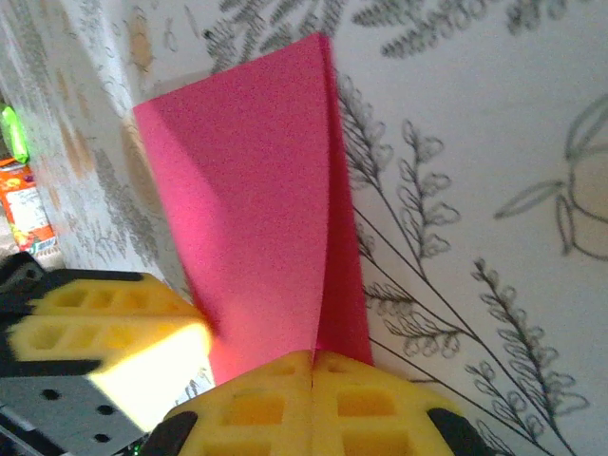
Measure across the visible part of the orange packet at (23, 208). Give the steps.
Physical size ≈ 13.7 cm
Edges: (6, 159), (39, 250)
Apparent size = sqrt((39 - 6)^2 + (250 - 159)^2) = 97 px
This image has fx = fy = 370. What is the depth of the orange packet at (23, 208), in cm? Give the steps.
Depth = focal length * physical size / apparent size = 370 * 13.7 / 97 = 52.3 cm
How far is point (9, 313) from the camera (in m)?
0.131
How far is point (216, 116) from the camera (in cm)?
9.9
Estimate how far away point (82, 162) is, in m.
0.248
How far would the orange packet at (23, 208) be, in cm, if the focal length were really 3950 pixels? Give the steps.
Depth = focal length * physical size / apparent size = 3950 * 13.7 / 97 = 557.9 cm
